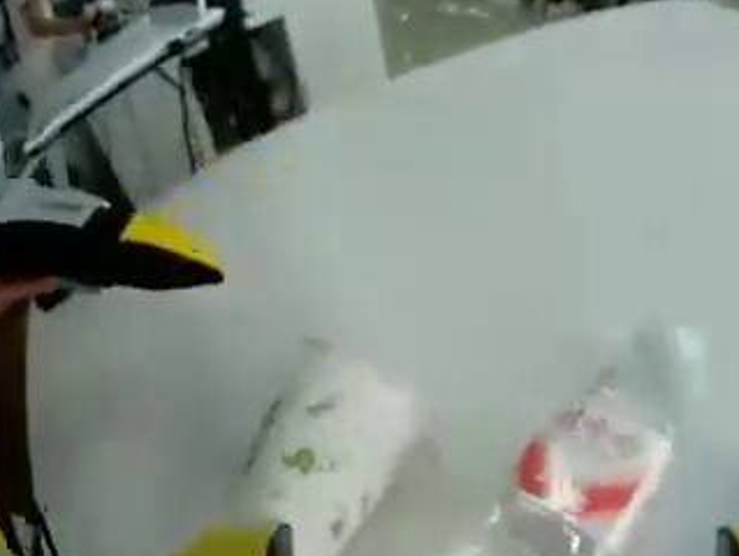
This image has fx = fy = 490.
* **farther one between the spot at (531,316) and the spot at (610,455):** The spot at (531,316)
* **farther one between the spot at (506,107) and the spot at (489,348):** The spot at (506,107)
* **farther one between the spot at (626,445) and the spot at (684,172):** The spot at (684,172)
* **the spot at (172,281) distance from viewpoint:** 19.2 cm
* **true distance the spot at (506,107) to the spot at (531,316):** 27.2 cm
